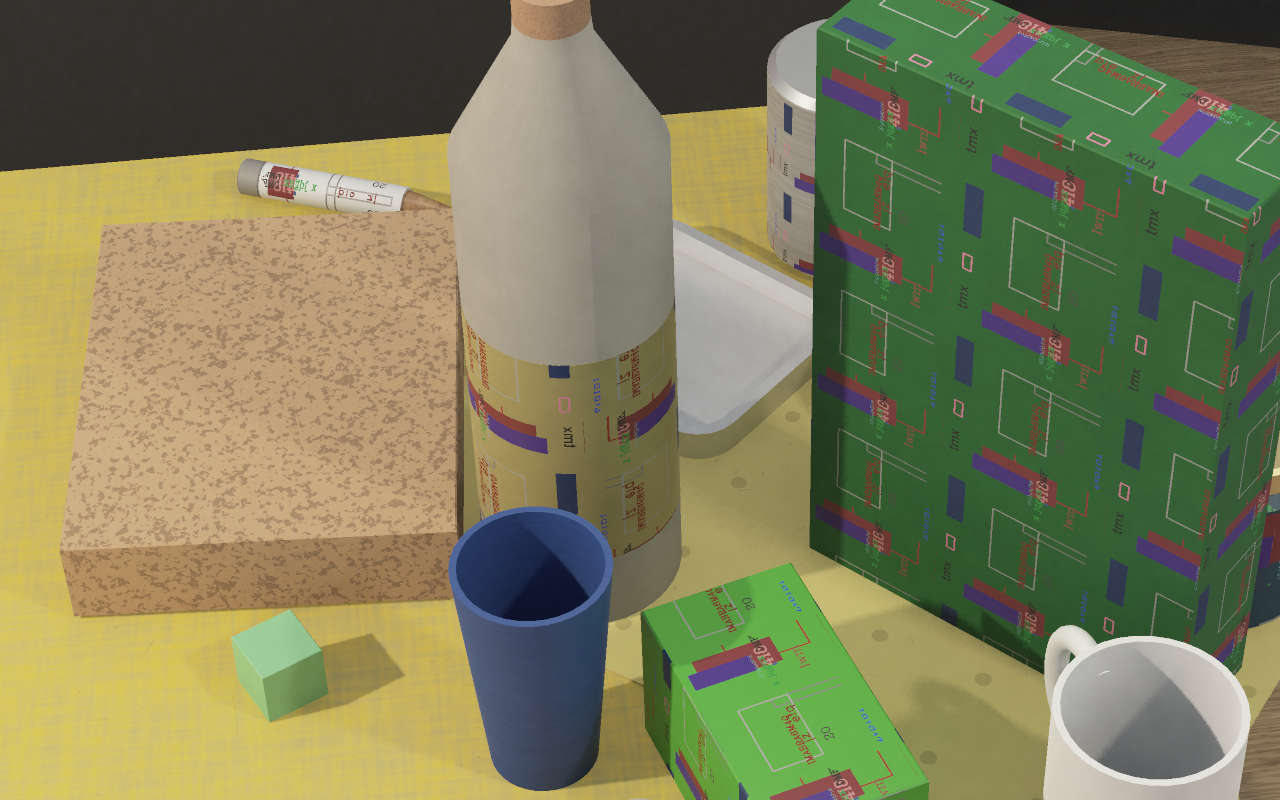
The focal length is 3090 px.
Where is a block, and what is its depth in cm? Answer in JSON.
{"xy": [280, 665], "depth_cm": 129.5}
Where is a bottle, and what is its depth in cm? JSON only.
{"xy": [571, 293], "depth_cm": 120.9}
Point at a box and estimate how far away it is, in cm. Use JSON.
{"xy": [269, 415], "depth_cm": 138.1}
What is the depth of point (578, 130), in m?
1.174
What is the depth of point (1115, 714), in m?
1.230
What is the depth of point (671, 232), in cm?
123.6
